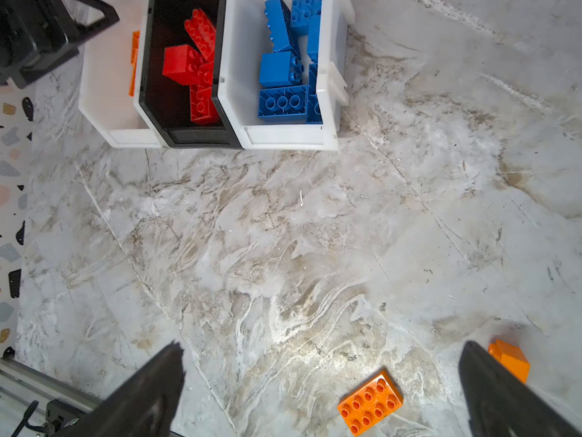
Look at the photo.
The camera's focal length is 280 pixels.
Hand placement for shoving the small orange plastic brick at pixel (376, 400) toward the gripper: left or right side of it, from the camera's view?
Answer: Right
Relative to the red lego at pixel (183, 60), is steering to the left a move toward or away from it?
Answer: Toward
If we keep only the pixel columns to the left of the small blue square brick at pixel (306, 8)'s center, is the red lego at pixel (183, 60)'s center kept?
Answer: Yes
